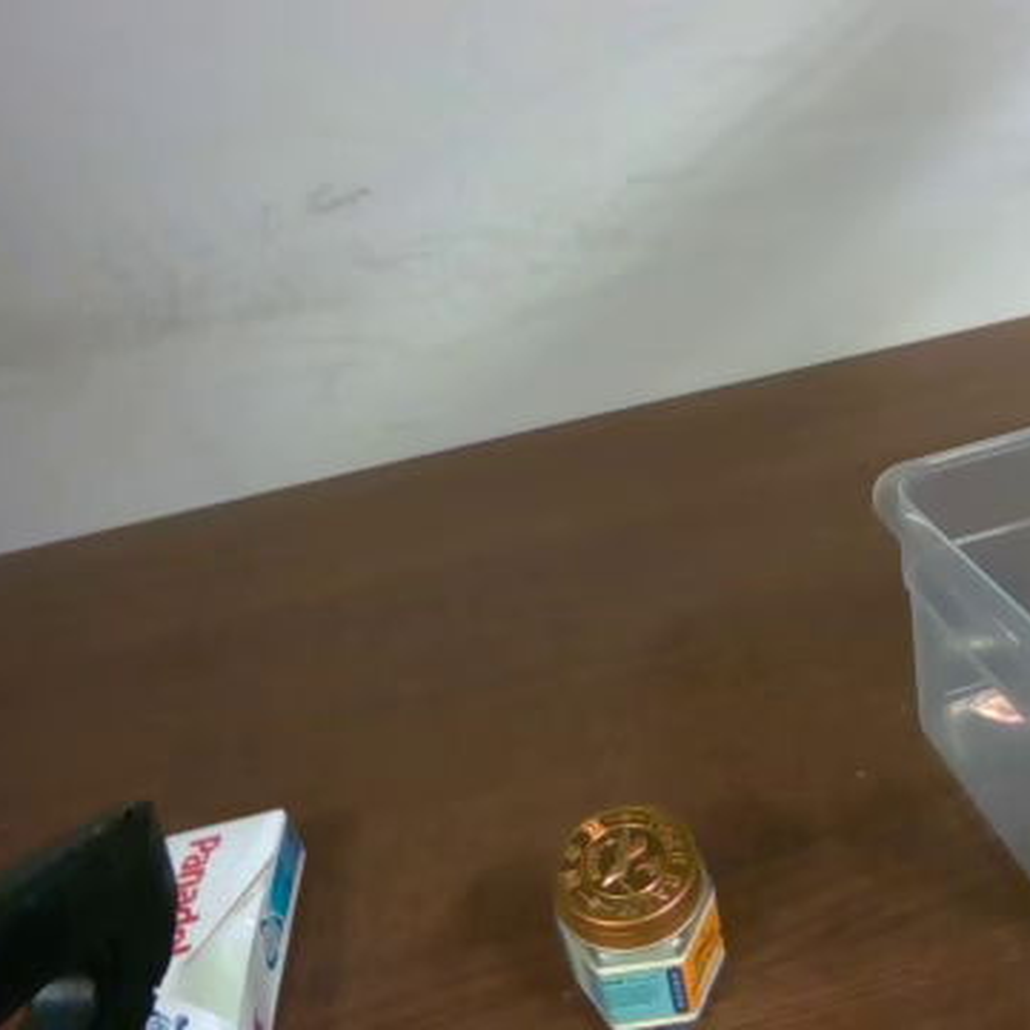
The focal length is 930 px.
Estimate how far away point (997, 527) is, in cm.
31.0
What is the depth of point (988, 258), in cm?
63.8
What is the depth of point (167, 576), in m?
0.538
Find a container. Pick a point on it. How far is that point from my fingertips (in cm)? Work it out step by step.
Where the fingertips would meet: pixel (621, 846), depth: about 9.5 cm
Container: pixel (636, 891), depth: about 23.6 cm
Forward = object depth - fingertip depth = 23.6 - 9.5 = 14.1 cm
Right of the fingertips: about 0.2 cm
Down from the fingertips: about 6.1 cm
Distance = sqrt(forward^2 + right^2 + down^2) = sqrt(14.1^2 + 0.2^2 + 6.1^2) = 15.4 cm
